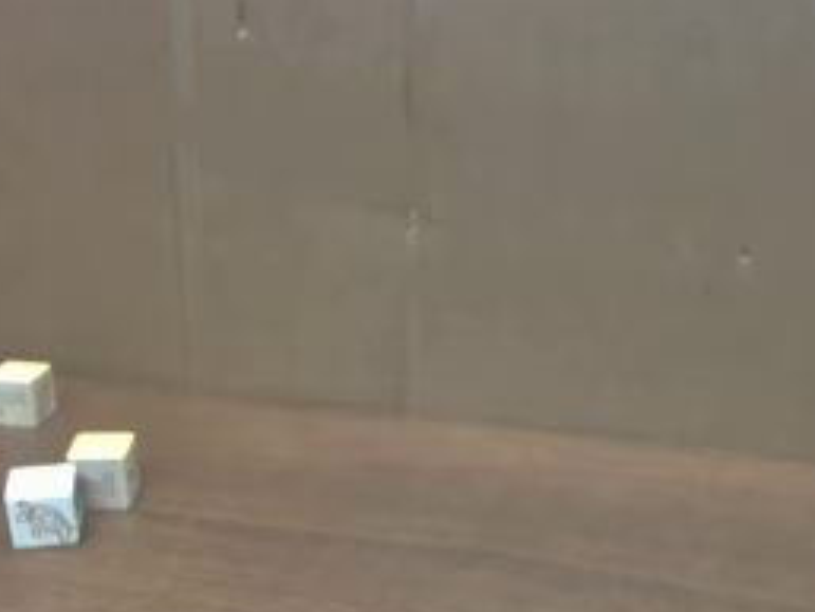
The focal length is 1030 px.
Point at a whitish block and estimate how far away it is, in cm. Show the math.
Location: (45, 512)
Edges: (38, 468), (47, 547)
Apparent span = √((47 - 38)² + (547 - 468)²) = 80 px
Real span ≈ 3.8 cm
Distance from the camera = focal length × real span / apparent span = 1030 × 3.8 / 80 = 48.9 cm
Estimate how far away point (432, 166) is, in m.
0.590
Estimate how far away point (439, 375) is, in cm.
64.2
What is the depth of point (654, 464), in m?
0.598
